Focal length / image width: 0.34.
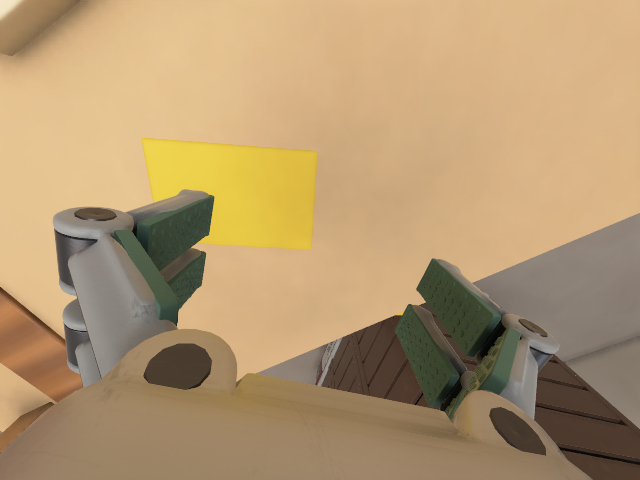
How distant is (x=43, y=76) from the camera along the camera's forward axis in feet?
0.56

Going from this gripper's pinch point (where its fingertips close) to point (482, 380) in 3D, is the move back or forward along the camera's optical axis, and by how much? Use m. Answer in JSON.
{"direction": "back", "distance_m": 0.070}

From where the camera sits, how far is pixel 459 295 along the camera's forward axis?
102mm

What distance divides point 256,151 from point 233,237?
78 millimetres

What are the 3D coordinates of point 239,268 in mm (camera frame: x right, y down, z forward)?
(-77, 27, 230)

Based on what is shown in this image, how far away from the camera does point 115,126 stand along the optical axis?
183 mm

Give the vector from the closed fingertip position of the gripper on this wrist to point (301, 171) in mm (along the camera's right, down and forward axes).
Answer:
(-13, -73, 69)

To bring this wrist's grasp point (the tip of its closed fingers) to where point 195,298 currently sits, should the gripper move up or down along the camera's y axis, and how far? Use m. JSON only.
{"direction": "down", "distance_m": 0.042}

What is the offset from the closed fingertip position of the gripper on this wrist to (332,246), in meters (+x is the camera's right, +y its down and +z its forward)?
(0.014, -0.011, 0.095)

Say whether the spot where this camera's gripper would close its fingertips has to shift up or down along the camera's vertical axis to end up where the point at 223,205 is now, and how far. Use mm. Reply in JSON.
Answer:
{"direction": "up", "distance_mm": 46}

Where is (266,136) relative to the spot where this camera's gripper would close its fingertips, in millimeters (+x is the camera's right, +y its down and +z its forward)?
(-39, -97, 59)

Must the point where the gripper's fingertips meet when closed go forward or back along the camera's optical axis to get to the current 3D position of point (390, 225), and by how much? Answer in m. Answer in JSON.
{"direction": "forward", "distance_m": 0.089}

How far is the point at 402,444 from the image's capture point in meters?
0.03

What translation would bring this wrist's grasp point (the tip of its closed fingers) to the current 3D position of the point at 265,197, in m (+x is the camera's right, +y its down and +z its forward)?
(-0.044, -0.053, 0.076)

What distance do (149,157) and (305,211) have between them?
0.427 ft

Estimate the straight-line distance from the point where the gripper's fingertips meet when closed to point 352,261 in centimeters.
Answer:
10.7

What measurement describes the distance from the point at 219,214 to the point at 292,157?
0.263 ft

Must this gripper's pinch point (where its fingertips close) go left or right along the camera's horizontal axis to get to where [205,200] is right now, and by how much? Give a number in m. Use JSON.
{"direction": "left", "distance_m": 0.047}

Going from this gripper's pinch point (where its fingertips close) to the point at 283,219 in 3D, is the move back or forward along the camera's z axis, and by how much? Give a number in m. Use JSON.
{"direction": "forward", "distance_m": 0.084}

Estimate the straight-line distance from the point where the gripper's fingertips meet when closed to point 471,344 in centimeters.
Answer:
7.4
